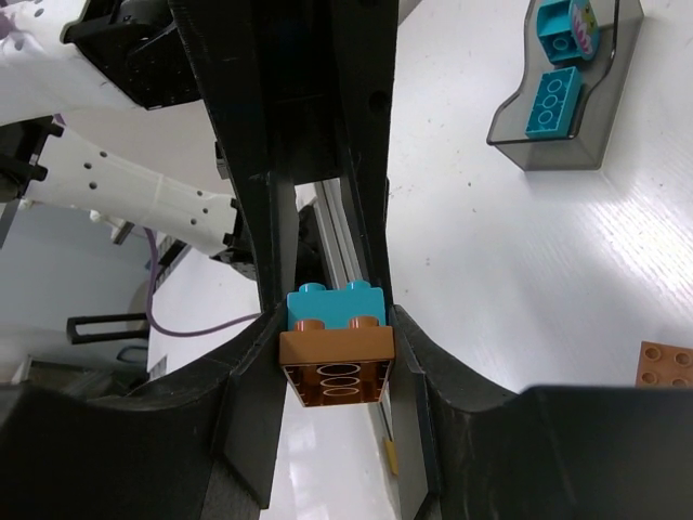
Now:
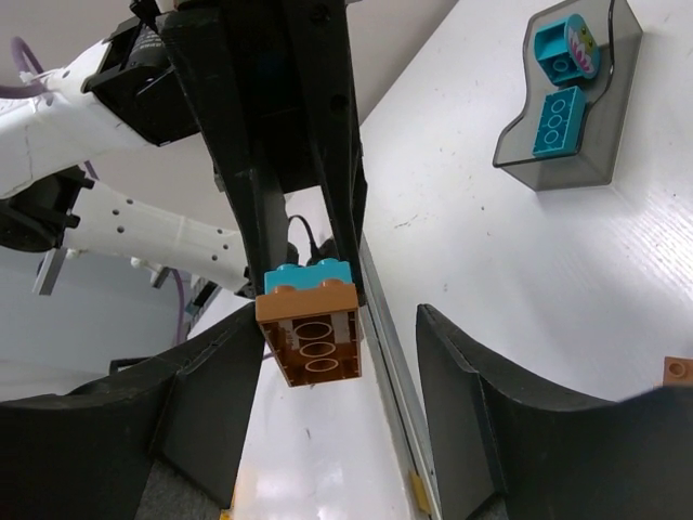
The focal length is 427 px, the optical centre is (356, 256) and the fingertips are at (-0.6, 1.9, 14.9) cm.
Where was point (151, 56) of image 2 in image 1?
[148, 12]
